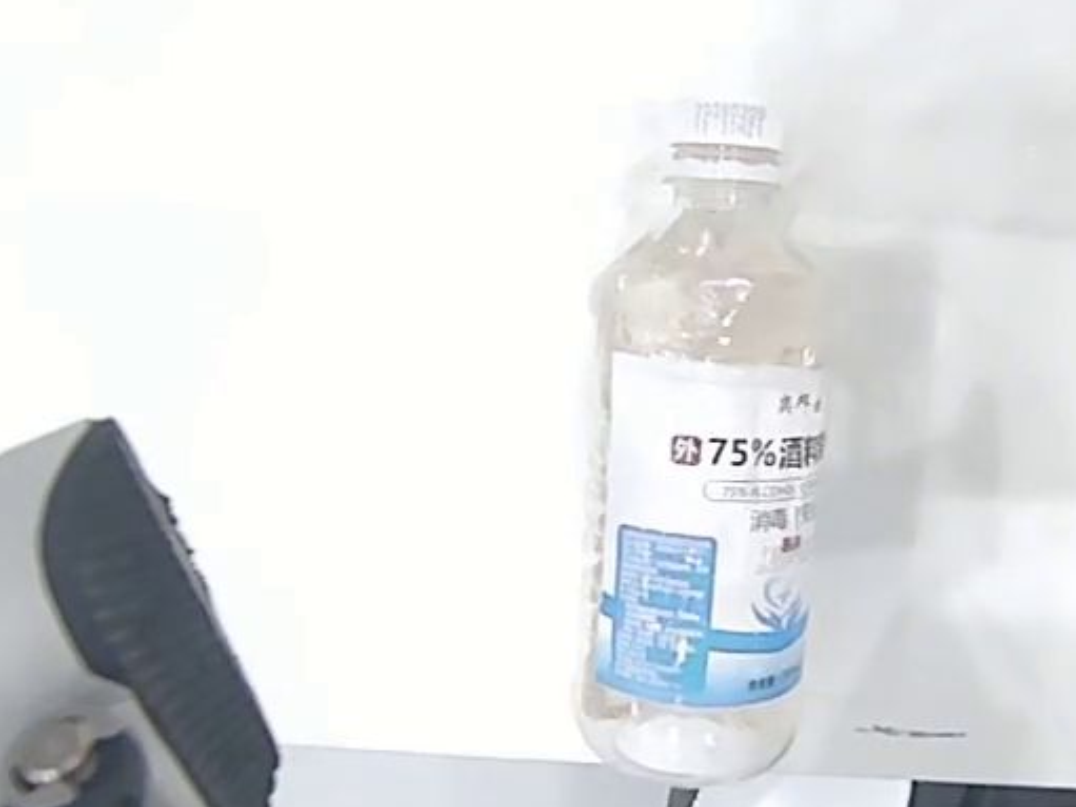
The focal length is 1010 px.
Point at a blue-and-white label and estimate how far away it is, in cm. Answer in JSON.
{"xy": [712, 458], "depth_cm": 24.6}
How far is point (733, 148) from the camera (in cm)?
25.4
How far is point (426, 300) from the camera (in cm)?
30.3
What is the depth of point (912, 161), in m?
0.292
